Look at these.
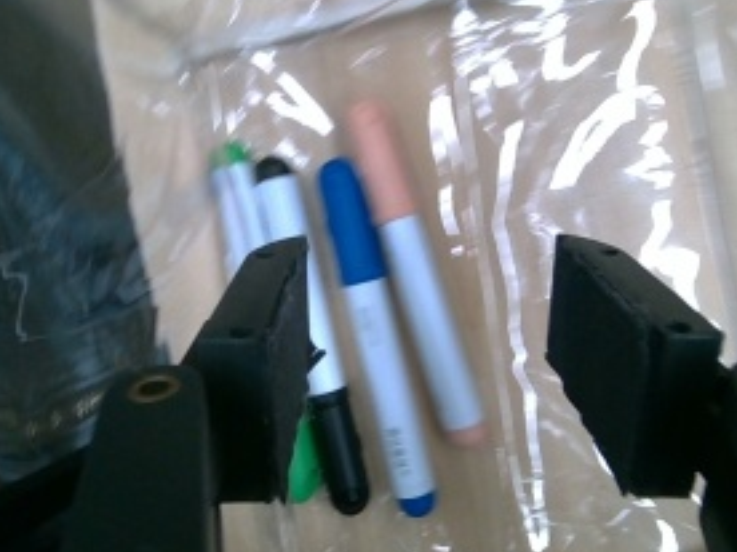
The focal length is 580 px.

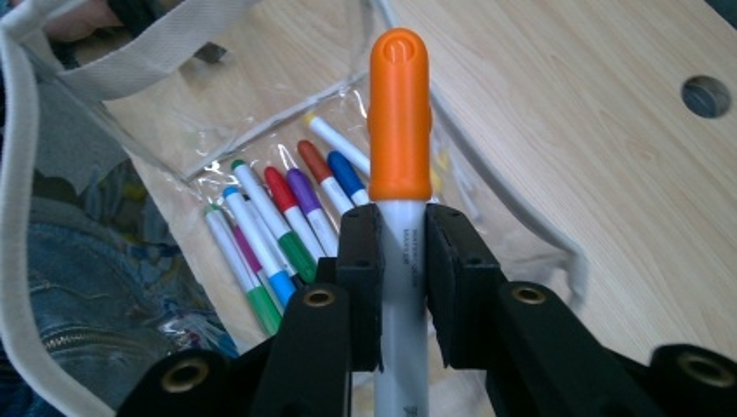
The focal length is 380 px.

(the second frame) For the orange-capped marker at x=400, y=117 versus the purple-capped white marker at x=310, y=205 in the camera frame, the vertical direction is up.
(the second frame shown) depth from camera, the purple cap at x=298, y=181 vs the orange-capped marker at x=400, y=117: farther
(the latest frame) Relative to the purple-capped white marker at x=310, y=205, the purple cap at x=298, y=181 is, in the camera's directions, 1.2 centimeters to the left, 2.2 centimeters up and 0.6 centimeters forward.
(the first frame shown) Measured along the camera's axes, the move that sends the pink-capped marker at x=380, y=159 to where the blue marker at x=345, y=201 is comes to 1.3 centimeters to the left, 1.7 centimeters down and 0.8 centimeters back.
